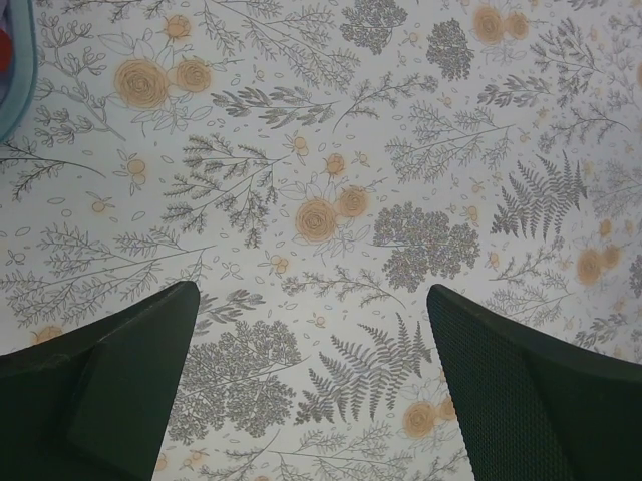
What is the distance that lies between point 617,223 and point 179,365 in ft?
1.881

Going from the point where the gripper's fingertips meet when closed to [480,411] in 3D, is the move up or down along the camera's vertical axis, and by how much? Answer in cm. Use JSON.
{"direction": "down", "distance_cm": 2.6}

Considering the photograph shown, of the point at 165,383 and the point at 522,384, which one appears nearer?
the point at 522,384

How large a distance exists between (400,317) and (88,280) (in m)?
0.282

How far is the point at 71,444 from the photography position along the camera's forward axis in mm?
75

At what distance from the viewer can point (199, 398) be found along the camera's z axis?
334 mm

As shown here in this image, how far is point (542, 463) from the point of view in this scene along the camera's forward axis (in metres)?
0.076

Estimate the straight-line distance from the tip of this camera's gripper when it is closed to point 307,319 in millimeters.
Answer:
220

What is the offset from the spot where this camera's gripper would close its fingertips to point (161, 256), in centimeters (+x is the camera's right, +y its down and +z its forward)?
(-12.2, -0.8, 17.0)

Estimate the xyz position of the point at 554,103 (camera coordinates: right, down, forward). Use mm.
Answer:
(282, -164, 454)

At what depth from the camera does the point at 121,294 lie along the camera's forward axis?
311 millimetres

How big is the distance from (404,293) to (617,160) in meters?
0.347

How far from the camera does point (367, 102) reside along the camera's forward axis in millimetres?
375

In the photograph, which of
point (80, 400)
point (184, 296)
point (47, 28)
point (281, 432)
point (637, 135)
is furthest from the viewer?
point (637, 135)

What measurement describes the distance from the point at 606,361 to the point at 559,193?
1.496ft

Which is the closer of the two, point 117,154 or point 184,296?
point 184,296

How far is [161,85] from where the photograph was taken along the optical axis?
31.4 centimetres

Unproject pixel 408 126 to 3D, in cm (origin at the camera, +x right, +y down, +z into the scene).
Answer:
(9.5, -11.7, 39.0)

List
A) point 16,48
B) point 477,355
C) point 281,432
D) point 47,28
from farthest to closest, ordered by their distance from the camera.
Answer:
point 281,432 > point 47,28 > point 16,48 > point 477,355

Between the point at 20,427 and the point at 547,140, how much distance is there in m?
0.526

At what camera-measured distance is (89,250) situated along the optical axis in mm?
302

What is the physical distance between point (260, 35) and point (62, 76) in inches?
6.27

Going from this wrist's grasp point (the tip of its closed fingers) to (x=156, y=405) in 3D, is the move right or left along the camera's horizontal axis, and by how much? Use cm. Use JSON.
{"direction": "left", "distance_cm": 4.4}

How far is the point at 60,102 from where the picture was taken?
291mm

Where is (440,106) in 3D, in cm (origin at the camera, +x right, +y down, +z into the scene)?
(13.1, -14.1, 40.2)

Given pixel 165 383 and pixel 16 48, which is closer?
pixel 165 383

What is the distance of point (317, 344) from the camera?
36.8cm
